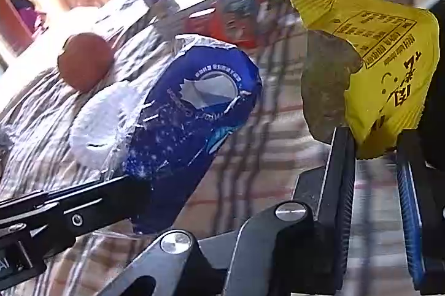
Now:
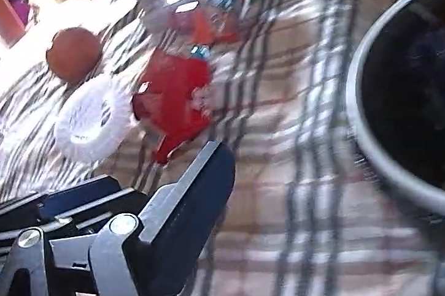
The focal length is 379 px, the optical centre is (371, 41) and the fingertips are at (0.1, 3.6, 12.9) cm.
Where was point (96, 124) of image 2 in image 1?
[113, 131]
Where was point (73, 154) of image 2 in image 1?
[89, 162]
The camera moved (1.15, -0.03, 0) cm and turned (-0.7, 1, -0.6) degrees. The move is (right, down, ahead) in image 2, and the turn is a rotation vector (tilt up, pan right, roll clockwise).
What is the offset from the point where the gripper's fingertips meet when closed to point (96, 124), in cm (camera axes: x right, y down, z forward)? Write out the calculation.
Same point in image 1: (113, 131)
Lens distortion: too large to triangulate
Depth by eye ~ 24.7 cm
Right of the camera ~ -22.7 cm
Down from the camera ~ 6.8 cm
Offset = (right, down, depth) - fingertips = (-22.7, 6.8, 24.7) - (0.1, 3.6, 12.9) = (-22.8, 3.2, 11.8) cm
Is that point where the fingertips would close? no
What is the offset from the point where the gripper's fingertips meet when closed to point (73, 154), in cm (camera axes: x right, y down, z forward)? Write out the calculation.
Same point in image 1: (89, 162)
Lens distortion: too large to triangulate
Depth by eye ~ 22.5 cm
Right of the camera ~ -24.0 cm
Down from the camera ~ 9.1 cm
Offset = (right, down, depth) - fingertips = (-24.0, 9.1, 22.5) - (0.1, 3.6, 12.9) = (-24.1, 5.5, 9.6) cm
Is that point where the fingertips would close? no
